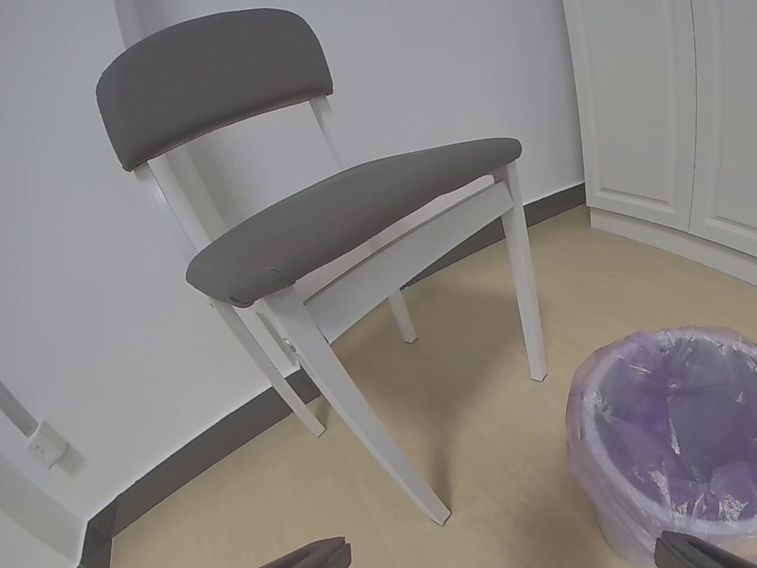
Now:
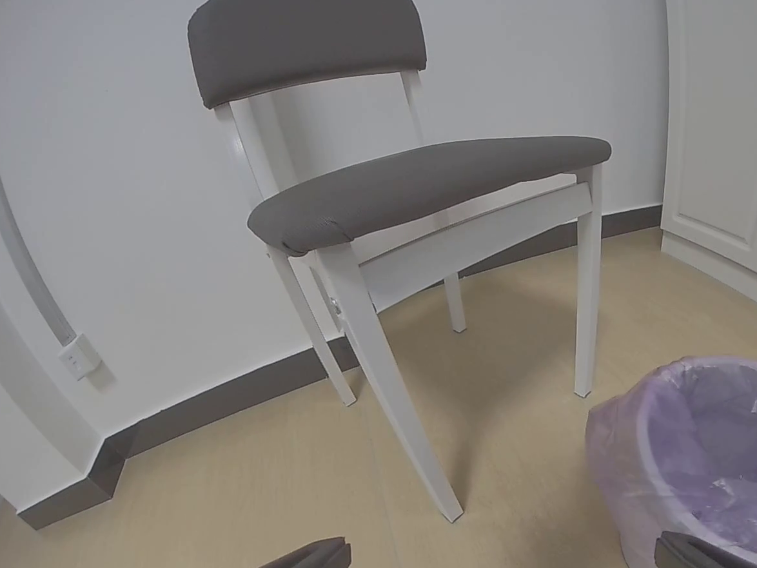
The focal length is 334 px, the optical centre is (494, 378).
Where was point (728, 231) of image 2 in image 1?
[651, 197]
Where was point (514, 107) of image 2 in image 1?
[425, 115]
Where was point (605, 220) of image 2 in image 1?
[529, 209]
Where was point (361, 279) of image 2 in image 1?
[308, 315]
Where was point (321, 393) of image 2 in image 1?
[289, 430]
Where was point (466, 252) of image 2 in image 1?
[403, 269]
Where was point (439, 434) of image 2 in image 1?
[412, 444]
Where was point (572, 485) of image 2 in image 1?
[547, 465]
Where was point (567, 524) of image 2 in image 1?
[549, 502]
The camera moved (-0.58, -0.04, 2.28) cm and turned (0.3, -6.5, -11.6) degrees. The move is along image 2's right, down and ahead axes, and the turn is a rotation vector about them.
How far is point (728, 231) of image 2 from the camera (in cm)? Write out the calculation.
In image 1: (651, 197)
Lens distortion: too large to triangulate
Estimated depth ≈ 78.1 cm
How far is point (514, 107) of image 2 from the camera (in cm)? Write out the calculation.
In image 1: (425, 115)
Lens distortion: too large to triangulate
Estimated depth ≈ 79.8 cm
